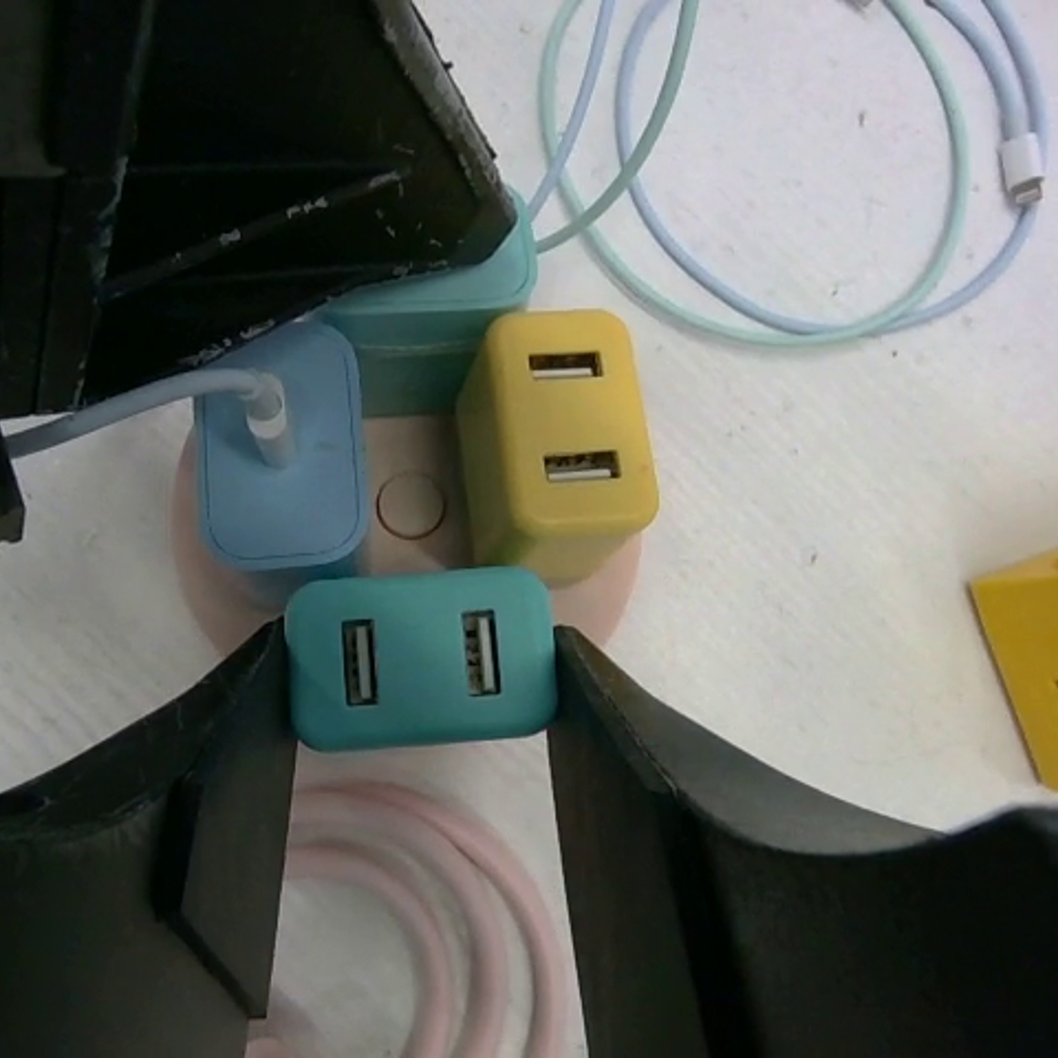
Check this for me: is the teal plug at (419, 657) narrower than 1 centimetre?
=> no
If we moved the blue plug at (283, 452) instead of the camera, which way sideways would it need to go to be horizontally centred in the photo?
=> right
Which side of the blue plug at (283, 452) is the yellow plug at (558, 441) on in the image, left or right?
=> right
Looking through the camera, how would the blue plug at (283, 452) have to move, left/right, up/down and forward/back, to end up at the teal plug at (419, 657)? [cm] Count right and down and forward as positive.
=> (2.2, 3.1, -0.9)
Tell me if the teal plug at (419, 657) is up or down from the yellow plug at (558, 441) in this photo.
=> down
Tell me the move, in the camera's own directions (left/right, up/down, forward/back), that brings the round pink socket at (411, 512) to where the yellow plug at (558, 441) is. [cm] Count right and down and forward as positive.
=> (2.5, -1.0, -4.1)
